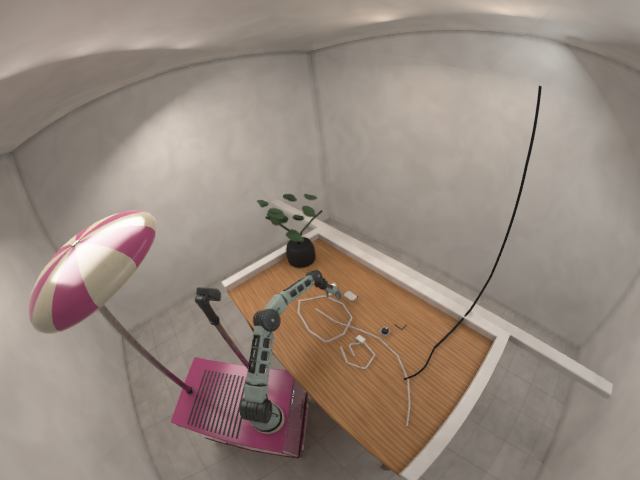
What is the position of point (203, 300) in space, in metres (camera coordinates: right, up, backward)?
(-0.480, -0.249, -0.899)

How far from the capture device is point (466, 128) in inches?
65.20

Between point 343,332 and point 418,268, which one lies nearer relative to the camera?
point 343,332

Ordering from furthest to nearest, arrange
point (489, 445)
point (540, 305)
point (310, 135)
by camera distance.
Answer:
point (310, 135) → point (540, 305) → point (489, 445)

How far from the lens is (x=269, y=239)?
3.312m

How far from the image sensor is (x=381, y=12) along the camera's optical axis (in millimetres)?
1052

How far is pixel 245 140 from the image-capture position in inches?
98.95

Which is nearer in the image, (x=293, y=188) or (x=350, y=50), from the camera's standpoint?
(x=350, y=50)

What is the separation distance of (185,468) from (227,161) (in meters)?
3.047

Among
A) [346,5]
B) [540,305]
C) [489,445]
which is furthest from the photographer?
[540,305]

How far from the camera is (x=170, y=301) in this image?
2601mm

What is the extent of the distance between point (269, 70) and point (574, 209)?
10.886ft

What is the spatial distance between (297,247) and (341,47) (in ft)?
7.472

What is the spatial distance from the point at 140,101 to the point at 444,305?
9.939 feet

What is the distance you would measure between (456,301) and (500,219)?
984 millimetres

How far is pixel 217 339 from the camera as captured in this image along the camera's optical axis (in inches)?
87.34

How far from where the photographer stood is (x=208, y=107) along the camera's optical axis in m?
2.071

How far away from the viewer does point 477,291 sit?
2278 millimetres

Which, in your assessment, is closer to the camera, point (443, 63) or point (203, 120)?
point (443, 63)

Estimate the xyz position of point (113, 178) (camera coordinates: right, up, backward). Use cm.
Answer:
(-200.4, 59.7, -169.5)

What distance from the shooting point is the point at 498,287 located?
203.2 cm

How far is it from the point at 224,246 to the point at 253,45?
230.5 cm

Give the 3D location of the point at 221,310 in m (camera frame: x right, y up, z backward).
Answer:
(-1.131, -0.809, -2.545)
